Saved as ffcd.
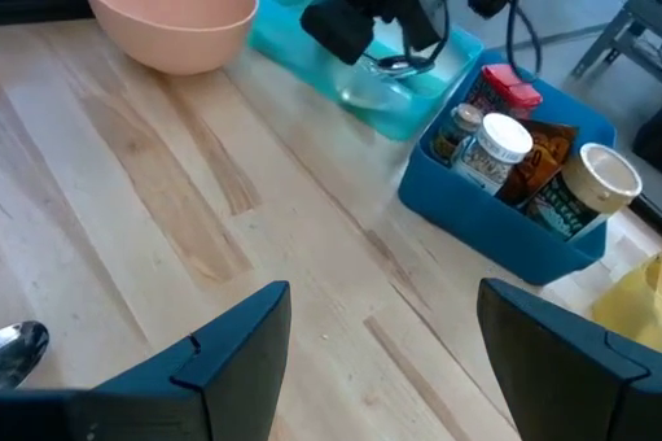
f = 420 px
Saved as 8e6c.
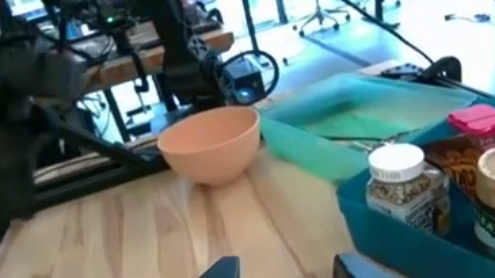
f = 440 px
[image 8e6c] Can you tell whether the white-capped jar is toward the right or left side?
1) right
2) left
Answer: 1
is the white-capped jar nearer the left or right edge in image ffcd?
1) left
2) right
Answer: 2
